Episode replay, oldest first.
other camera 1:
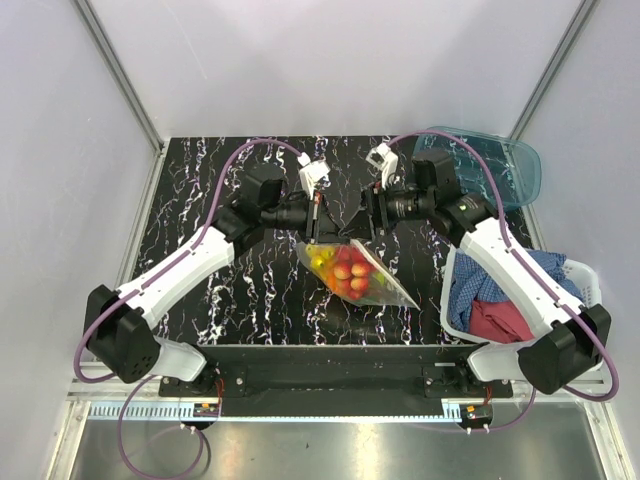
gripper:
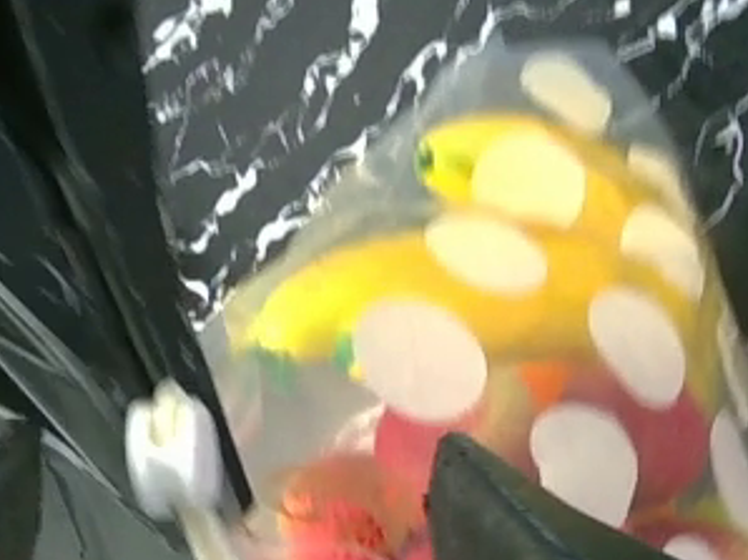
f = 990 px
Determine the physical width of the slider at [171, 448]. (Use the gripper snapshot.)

0.5 inches

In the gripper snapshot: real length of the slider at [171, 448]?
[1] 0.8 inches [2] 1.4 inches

1

